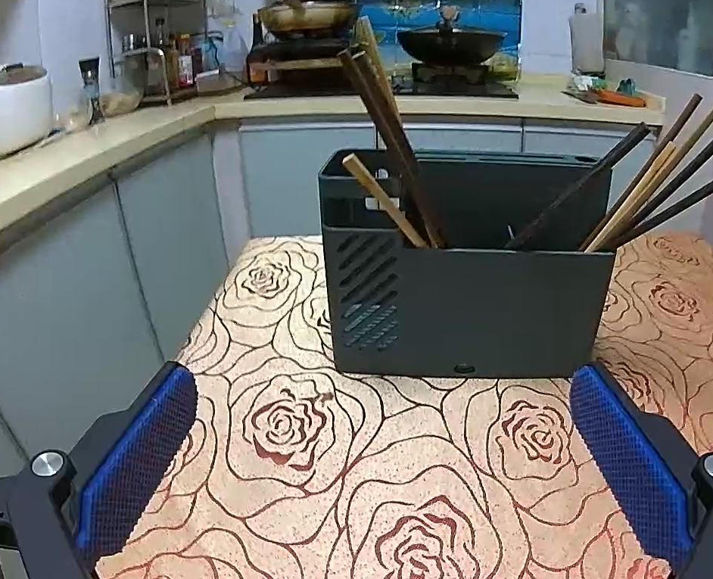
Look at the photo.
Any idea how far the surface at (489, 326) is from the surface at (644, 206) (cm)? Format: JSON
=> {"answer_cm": 14.4}
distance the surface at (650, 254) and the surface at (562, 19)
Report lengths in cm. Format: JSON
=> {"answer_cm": 125.2}
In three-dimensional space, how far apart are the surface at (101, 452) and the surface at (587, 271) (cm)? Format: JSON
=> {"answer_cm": 30.7}
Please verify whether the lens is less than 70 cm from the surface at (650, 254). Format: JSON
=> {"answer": true}
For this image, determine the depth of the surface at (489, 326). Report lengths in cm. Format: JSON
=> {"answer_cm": 33.2}
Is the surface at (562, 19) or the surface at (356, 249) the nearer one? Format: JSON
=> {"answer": "surface at (356, 249)"}
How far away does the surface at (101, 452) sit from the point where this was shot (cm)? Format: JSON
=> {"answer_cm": 7.3}
